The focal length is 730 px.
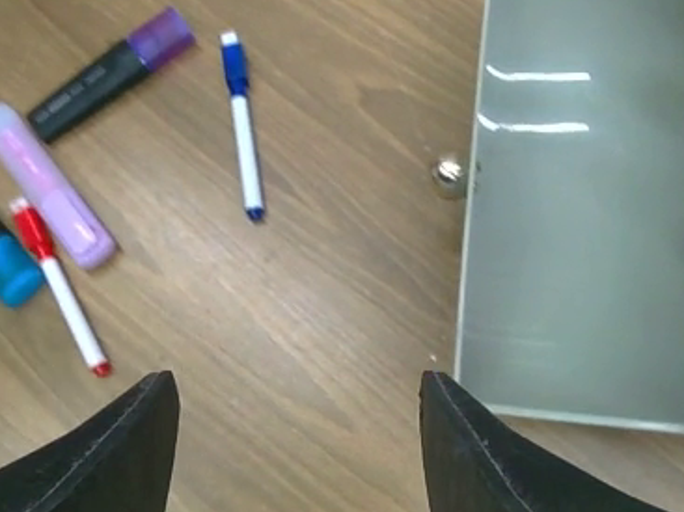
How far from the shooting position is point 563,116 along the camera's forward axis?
0.374 m

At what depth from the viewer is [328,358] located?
37.4 cm

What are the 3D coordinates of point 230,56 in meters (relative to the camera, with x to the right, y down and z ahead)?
(-0.063, -0.112, 0.416)

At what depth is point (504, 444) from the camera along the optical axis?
0.102 meters

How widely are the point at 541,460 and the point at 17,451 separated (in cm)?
35.1

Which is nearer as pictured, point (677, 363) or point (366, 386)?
point (677, 363)

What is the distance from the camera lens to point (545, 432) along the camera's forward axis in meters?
0.354

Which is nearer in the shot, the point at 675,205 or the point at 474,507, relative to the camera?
the point at 474,507

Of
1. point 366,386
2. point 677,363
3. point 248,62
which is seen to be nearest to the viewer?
point 677,363

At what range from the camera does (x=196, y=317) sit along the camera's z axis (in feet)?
1.272

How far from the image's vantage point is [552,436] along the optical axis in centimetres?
35.3

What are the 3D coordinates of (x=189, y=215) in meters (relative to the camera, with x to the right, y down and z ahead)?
(-0.085, -0.022, 0.405)

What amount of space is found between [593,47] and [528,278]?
11.7cm

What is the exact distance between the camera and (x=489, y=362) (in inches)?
12.93

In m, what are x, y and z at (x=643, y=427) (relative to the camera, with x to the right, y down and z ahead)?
(0.108, 0.061, 0.260)

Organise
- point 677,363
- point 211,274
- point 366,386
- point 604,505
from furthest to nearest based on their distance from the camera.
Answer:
point 211,274
point 366,386
point 677,363
point 604,505

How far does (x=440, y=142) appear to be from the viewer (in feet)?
1.324

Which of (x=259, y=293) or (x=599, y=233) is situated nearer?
(x=599, y=233)

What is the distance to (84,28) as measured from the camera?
448mm

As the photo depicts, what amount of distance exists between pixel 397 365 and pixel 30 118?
9.97 inches

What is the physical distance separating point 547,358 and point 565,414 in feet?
0.271

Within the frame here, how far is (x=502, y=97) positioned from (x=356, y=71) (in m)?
0.088

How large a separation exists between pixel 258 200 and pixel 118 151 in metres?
0.092
